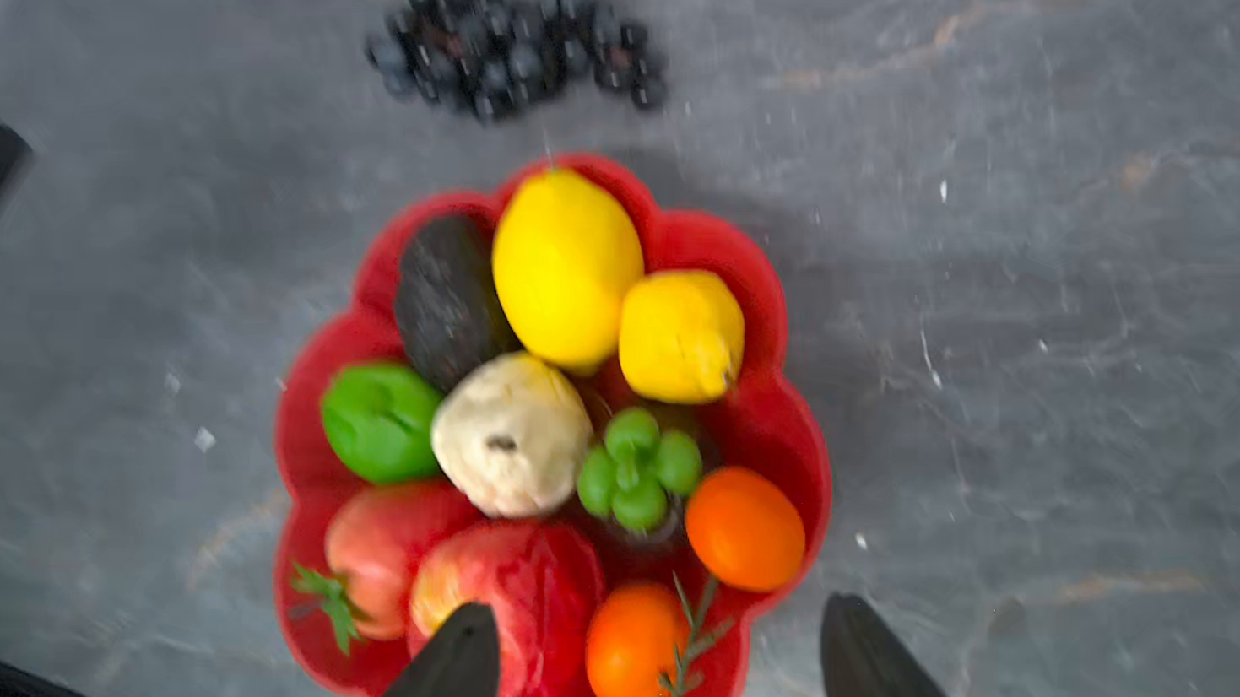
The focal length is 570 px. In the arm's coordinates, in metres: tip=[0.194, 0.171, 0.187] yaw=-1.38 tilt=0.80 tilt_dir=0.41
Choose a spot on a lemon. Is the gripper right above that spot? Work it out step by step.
Lemon: pixel (565, 257)
Going straight down, the gripper lands at: (731, 559)
Gap right in the image ≈ -0.065 m
Gap up in the image ≈ 0.109 m
Image right, in the arm's axes = (cos(yaw), sin(yaw)) = (cos(-1.38), sin(-1.38)) = (0.190, -0.982)
Image up, in the arm's axes = (-sin(yaw), cos(yaw)) = (0.982, 0.190)
Move = gap right × image right + gap up × image up = -0.065 × (0.190, -0.982) + 0.109 × (0.982, 0.190) = (0.095, 0.085) m
New position = tip + move = (0.194, 0.171) + (0.095, 0.085) = (0.289, 0.256) m
Distance to move = √(0.095² + 0.085²) = 0.127 m
Lined up (within 0.02 m)? 0.127 ≥ 0.02, so no
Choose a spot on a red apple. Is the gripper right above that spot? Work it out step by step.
Red apple: pixel (526, 567)
Going straight down, the gripper lands at: (731, 559)
Gap right in the image ≈ -0.076 m
Gap up in the image ≈ -0.004 m
Image right, in the arm's axes = (cos(yaw), sin(yaw)) = (cos(-1.38), sin(-1.38)) = (0.190, -0.982)
Image up, in the arm's axes = (-sin(yaw), cos(yaw)) = (0.982, 0.190)
Move = gap right × image right + gap up × image up = -0.076 × (0.190, -0.982) + (-0.004) × (0.982, 0.190) = (-0.018, 0.074) m
New position = tip + move = (0.194, 0.171) + (-0.018, 0.074) = (0.176, 0.245) m
Distance to move = √((-0.018)² + 0.074²) = 0.076 m
Lined up (within 0.02 m)? 0.076 ≥ 0.02, so no
